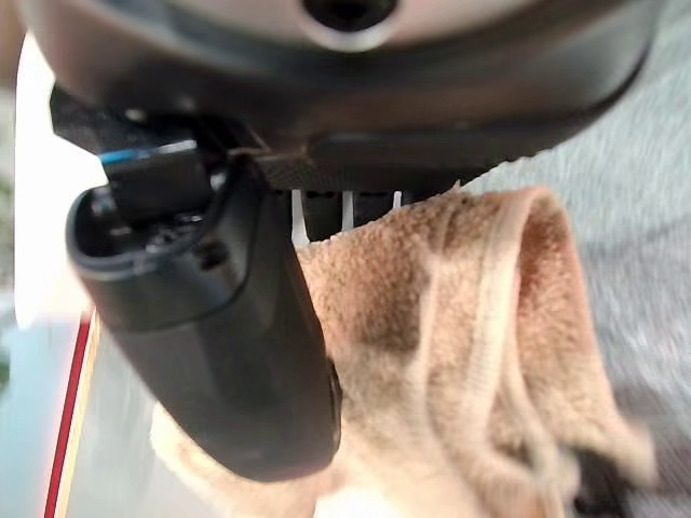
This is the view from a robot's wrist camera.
Query: Estimate how far from the lens the spot at (121, 317) is.
A) 7 centimetres
B) 3 centimetres
C) 15 centimetres
D) 2 centimetres
Result: A)
Query: Estimate how far from the lens the spot at (206, 165) is.
A) 12 centimetres
B) 7 centimetres
Result: B)
Query: Estimate how far from the lens the spot at (532, 134) is.
A) 3 centimetres
B) 6 centimetres
Result: B)
Query: Estimate how far from the lens the spot at (184, 257) is.
A) 4 centimetres
B) 6 centimetres
Result: B)
Query: Estimate how far from the lens the spot at (654, 491) is.
A) 7 centimetres
B) 11 centimetres
Result: B)
Query: Estimate how far from the lens the spot at (235, 264) is.
A) 7 centimetres
B) 4 centimetres
Result: A)
